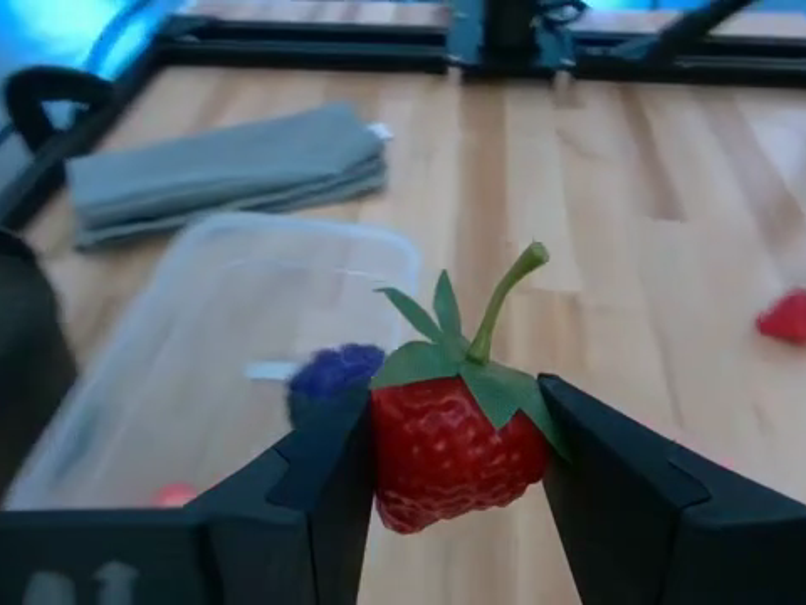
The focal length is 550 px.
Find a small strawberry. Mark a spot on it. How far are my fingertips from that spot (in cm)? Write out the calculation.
Where the fingertips would meet: pixel (453, 403), depth ≈ 11.0 cm
Small strawberry: pixel (462, 427), depth ≈ 8.8 cm
Ahead = object depth - fingertip depth = 8.8 - 11.0 = -2.2 cm
Right of the fingertips ≈ 0.0 cm
Down from the fingertips ≈ 0.0 cm
Total distance = √(ahead² + right² + down²) = √((-2.2)² + 0.0² + 0.0²) = 2.2 cm
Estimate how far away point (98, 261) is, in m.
0.378
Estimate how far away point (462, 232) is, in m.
0.395
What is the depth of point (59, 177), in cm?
43.5
